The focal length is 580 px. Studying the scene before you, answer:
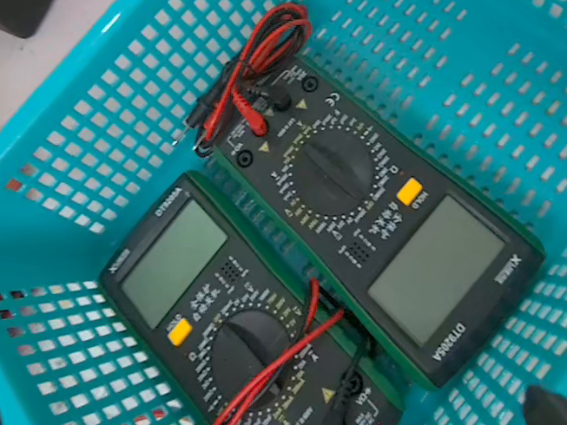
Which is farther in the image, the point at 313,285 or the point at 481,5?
the point at 481,5

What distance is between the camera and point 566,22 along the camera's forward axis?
1.047 feet

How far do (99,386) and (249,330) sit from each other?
0.260 feet

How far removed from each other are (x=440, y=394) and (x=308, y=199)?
0.109 metres

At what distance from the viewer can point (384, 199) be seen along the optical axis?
0.314 metres

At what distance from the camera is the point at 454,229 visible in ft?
1.001

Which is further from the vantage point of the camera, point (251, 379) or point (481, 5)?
point (481, 5)

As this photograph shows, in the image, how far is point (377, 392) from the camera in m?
0.293

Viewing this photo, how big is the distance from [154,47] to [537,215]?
0.224m

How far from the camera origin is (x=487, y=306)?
292mm

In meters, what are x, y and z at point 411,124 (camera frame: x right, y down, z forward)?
(0.075, -0.051, 0.347)

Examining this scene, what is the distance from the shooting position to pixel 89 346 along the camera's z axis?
0.323m

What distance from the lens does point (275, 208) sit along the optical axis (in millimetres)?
327

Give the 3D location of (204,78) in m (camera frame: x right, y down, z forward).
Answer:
(-0.049, -0.079, 0.353)

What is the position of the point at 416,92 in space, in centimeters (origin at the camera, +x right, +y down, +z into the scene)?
(8.0, -7.0, 35.0)

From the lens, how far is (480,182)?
331mm

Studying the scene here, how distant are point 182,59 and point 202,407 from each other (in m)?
0.176

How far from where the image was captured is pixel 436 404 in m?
0.309

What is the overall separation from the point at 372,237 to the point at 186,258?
0.106 m

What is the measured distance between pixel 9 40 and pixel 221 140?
0.758 ft
